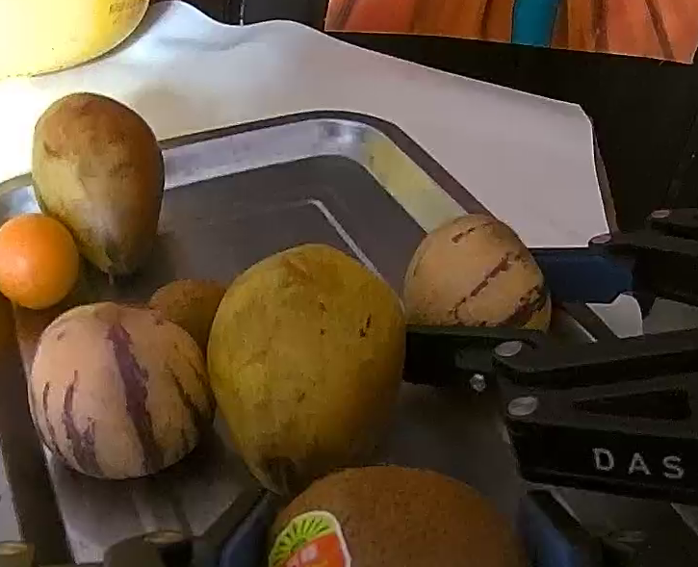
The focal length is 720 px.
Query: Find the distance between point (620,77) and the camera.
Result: 0.959 m
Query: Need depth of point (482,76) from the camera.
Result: 0.887 m
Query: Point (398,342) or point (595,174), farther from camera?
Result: point (595,174)
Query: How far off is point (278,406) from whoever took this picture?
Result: 0.171 m
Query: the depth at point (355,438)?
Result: 0.176 m
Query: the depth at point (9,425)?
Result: 0.190 m
